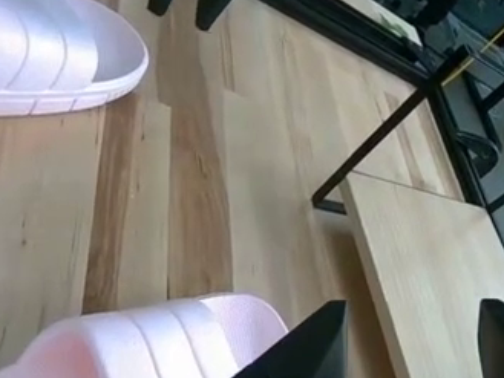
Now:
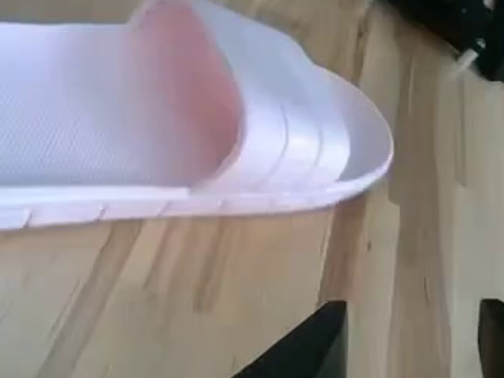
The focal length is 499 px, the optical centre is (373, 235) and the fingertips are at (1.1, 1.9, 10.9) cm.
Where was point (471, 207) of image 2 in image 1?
[241, 107]
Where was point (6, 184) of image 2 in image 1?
out of view
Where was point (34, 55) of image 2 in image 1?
out of view
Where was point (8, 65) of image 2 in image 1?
out of view
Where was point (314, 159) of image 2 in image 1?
[61, 61]
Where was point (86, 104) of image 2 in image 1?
out of view
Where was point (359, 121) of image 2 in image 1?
[110, 35]
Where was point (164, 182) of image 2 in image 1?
out of view
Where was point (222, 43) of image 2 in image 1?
out of view
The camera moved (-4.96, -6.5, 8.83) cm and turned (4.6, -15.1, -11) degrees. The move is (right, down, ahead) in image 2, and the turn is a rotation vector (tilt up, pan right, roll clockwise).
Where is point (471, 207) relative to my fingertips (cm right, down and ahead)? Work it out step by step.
Match in image 1: (241, 107)
Lens distortion: small
Corrected for the turn = (241, 107) rotated by (-4.6, 15.1, 11) degrees = (398, 142)
Shift in x = 398 − 471 = -73 px
Pixels from centre = 398 − 373 = 25 px
Depth = (focal length × move right − pixels from centre × move ahead) / shift = (499 × (-4.96) − 25 × 8.83) / (-73) = (-2475.04 − 220.75) / (-73) = -2695.79 / (-73) = 36.9 cm
Right of the camera = (x − centre x) × depth / focal length = (471 − 373) × 36.9 / 499 = 7.2 cm
Down from the camera = (y − centre y) × depth / focal length = (207 − 235) × 36.9 / 499 = -2.1 cm
From the fingertips = (right, down, depth) − fingertips = (7.2, -2.1, 36.9) − (1.1, 1.9, 10.9) = (6.1, -4.0, 26.0) cm
Would closing now pinch that exact spot? no
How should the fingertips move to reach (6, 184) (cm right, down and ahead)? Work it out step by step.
Match in image 1: out of view, so can't triangulate
Estimated depth ≈ 17.2 cm
Right of the camera ≈ -12.8 cm
Down from the camera ≈ -1.8 cm
From the fingertips = (right, down, depth) − fingertips = (-12.8, -1.8, 17.2) − (1.1, 1.9, 10.9) = (-13.9, -3.7, 6.3) cm
Would closing now pinch that exact spot? no
